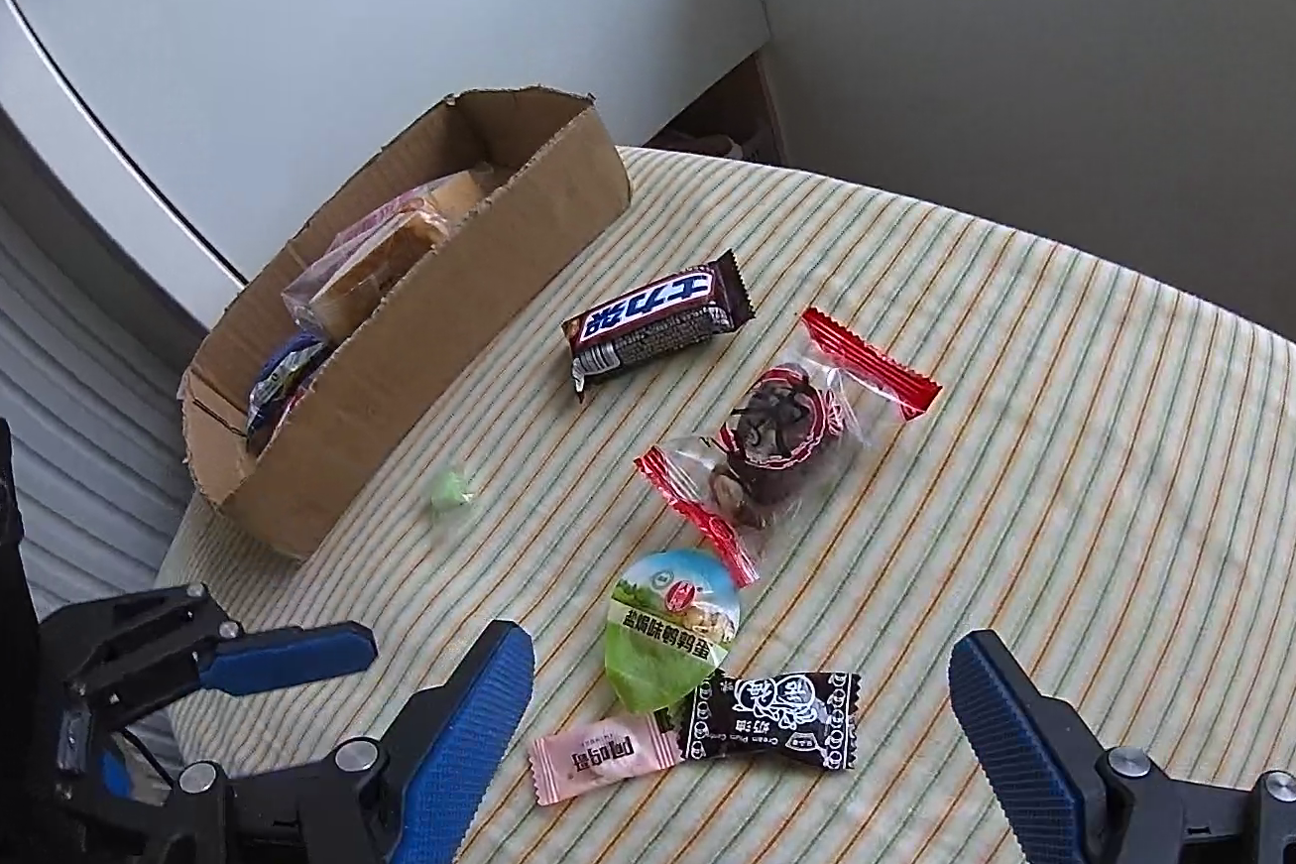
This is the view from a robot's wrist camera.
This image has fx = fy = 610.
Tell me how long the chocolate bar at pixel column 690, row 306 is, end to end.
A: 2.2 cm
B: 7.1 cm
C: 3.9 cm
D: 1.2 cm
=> B
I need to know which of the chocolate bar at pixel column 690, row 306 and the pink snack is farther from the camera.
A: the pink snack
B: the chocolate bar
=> B
